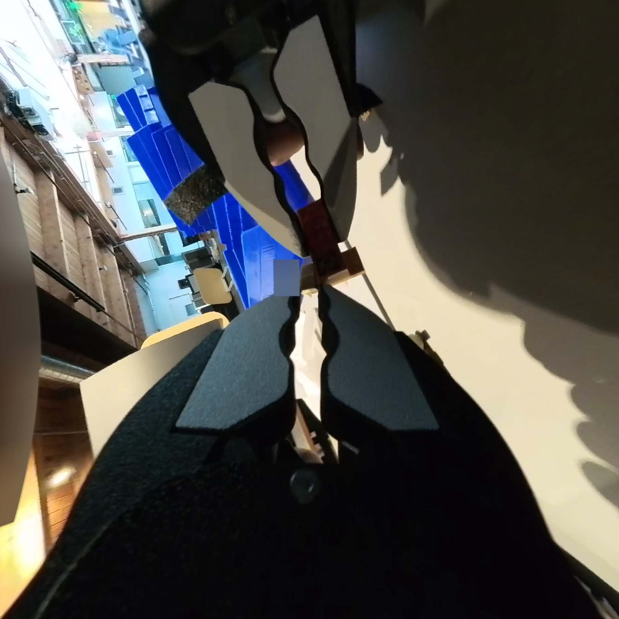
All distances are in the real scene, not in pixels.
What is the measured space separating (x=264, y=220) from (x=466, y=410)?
0.119 meters

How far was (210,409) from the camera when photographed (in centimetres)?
6.7

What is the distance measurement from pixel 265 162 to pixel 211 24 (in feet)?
0.181

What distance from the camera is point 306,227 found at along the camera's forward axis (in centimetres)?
14.4

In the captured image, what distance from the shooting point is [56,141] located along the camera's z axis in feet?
14.620

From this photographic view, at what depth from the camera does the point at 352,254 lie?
13.8 cm

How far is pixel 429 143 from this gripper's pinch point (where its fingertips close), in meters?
0.128

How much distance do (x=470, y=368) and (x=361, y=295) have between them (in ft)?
0.441

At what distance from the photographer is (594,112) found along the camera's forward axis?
0.102 m

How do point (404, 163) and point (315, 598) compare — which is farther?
point (404, 163)

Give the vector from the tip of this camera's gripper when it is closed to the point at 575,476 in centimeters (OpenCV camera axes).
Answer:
(15.7, 10.8, 0.9)

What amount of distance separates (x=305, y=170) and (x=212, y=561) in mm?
366

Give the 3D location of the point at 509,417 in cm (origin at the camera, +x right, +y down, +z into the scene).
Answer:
(13.8, 7.5, 18.0)

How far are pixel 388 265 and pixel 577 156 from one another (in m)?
0.142

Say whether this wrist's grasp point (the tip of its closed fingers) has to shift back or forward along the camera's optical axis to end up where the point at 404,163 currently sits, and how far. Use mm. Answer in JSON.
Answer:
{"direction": "forward", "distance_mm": 50}

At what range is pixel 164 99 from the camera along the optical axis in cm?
12.3

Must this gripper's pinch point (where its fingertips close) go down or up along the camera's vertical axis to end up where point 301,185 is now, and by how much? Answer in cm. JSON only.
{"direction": "up", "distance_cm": 15.9}

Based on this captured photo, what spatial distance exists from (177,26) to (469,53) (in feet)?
0.464

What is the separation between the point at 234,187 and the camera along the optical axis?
0.130 m

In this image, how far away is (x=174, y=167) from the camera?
0.598m

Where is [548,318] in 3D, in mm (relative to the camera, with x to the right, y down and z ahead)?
(128, 5, 139)

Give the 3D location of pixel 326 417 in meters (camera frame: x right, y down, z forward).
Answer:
(0.005, 0.030, 0.072)

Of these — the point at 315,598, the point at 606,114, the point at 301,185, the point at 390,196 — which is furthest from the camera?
the point at 301,185

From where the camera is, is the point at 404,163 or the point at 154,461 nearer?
the point at 154,461

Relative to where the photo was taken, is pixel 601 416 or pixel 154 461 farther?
pixel 601 416

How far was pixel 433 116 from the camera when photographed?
0.529 ft

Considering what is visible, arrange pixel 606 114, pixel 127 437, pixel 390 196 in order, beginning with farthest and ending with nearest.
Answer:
pixel 390 196 → pixel 606 114 → pixel 127 437
